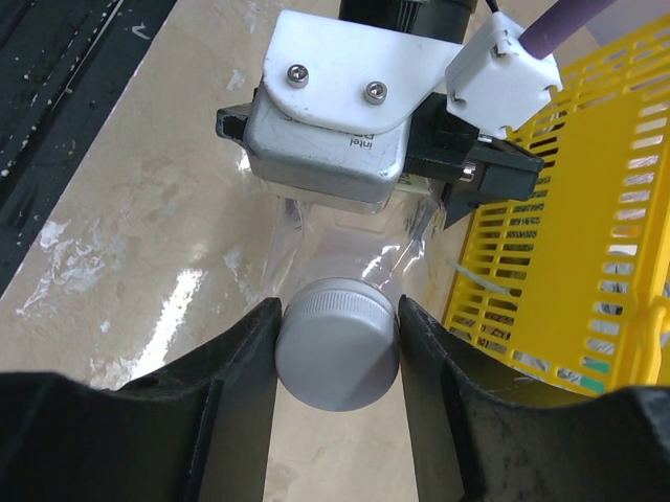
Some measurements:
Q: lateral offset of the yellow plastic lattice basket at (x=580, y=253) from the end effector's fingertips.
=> right: 21.3 cm
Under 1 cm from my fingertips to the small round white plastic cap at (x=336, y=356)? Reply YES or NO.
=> NO
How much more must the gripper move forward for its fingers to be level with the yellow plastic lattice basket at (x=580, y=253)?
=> ~15.5 cm
